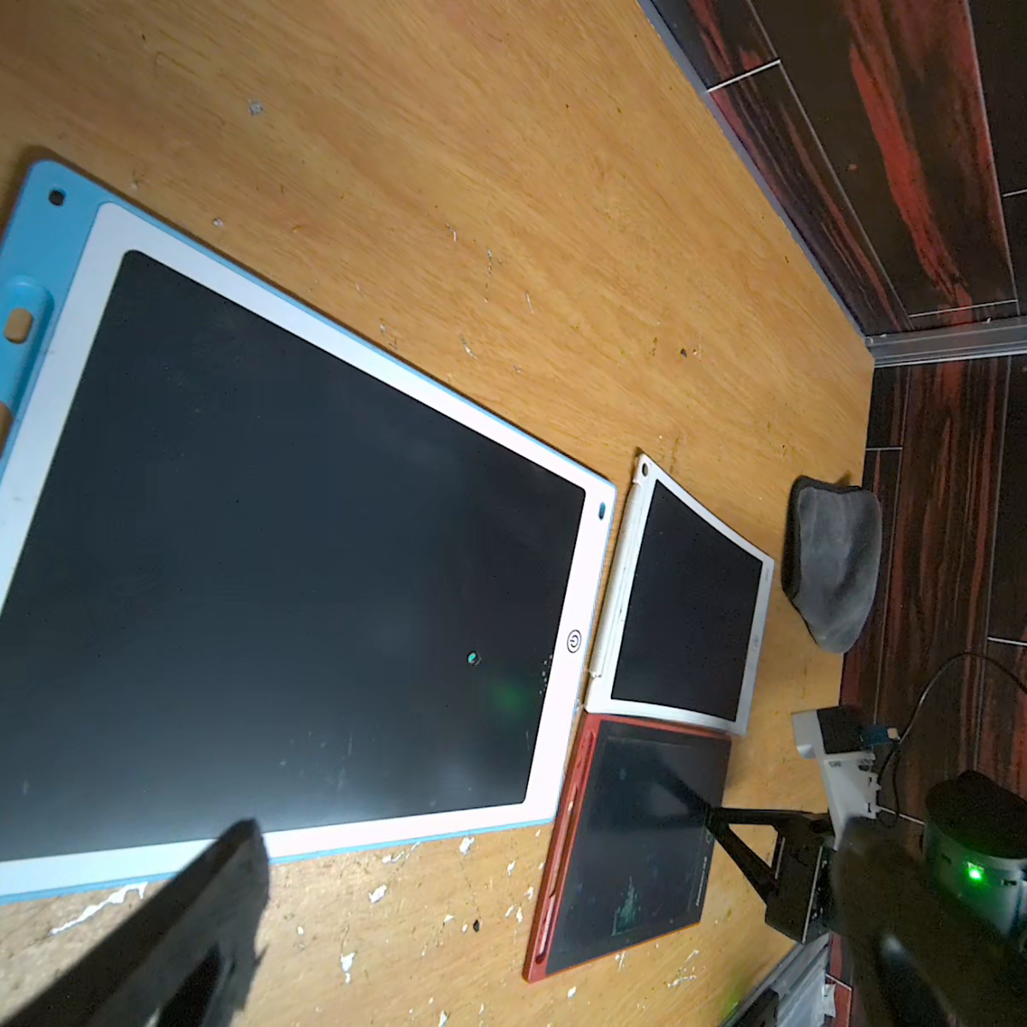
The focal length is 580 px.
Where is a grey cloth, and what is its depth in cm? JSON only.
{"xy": [830, 550], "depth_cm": 63.3}
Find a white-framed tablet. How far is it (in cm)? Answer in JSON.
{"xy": [687, 593], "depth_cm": 44.7}
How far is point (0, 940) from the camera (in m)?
0.166
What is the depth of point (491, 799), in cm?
30.4
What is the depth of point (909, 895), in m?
0.073
